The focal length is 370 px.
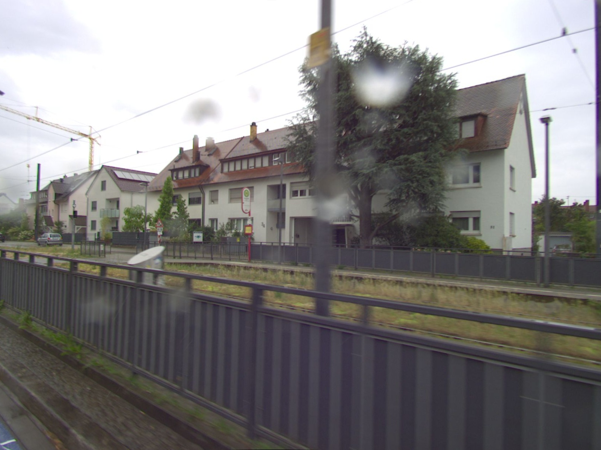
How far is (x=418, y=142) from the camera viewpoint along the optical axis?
2176 cm

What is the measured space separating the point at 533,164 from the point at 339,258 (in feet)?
75.4

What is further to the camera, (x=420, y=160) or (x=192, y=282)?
(x=420, y=160)

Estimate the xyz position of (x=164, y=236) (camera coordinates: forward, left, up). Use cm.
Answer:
(3391, 1260, -100)

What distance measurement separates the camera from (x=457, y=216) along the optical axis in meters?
23.3

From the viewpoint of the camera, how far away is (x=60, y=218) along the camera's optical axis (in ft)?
197

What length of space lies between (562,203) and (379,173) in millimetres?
36029

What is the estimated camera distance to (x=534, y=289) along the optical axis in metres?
9.03

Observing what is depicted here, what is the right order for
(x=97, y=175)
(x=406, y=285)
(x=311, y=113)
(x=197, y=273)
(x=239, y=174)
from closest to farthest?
1. (x=311, y=113)
2. (x=406, y=285)
3. (x=197, y=273)
4. (x=239, y=174)
5. (x=97, y=175)

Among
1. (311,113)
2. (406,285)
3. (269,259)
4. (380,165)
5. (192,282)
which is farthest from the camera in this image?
(380,165)

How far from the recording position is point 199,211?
38.2 m

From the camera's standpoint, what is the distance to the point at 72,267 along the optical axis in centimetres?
1596

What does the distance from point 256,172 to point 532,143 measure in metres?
21.6

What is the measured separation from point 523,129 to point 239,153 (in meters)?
24.7

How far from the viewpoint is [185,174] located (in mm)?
41002

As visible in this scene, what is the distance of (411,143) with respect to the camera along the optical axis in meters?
22.5

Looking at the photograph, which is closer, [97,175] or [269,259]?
[269,259]

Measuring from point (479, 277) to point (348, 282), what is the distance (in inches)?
155

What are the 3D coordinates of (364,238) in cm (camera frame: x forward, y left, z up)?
(2292, -380, -80)

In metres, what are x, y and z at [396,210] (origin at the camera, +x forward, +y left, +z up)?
(20.89, -5.22, 0.77)

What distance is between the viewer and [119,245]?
38.6 m

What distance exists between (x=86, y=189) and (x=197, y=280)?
58981 mm

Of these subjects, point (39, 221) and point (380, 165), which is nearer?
point (380, 165)
